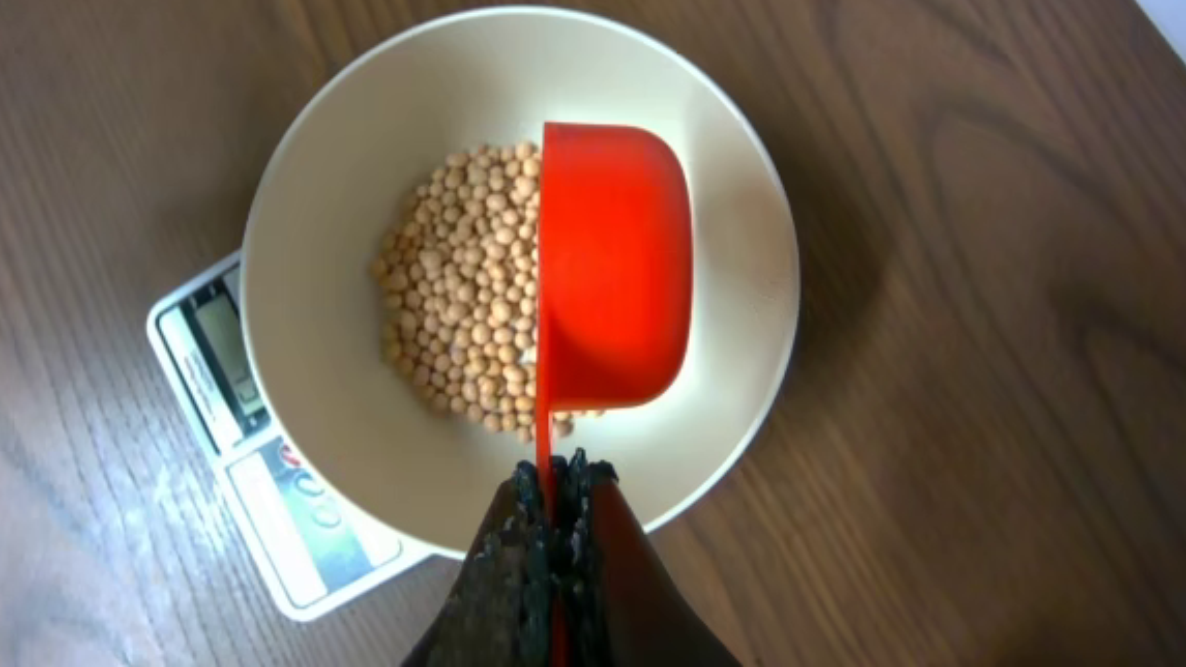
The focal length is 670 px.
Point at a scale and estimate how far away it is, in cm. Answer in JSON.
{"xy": [325, 552], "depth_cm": 27.5}
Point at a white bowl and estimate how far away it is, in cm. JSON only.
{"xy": [495, 69], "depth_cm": 23.0}
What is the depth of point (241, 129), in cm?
31.8
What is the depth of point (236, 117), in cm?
31.9
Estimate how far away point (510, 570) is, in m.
0.073
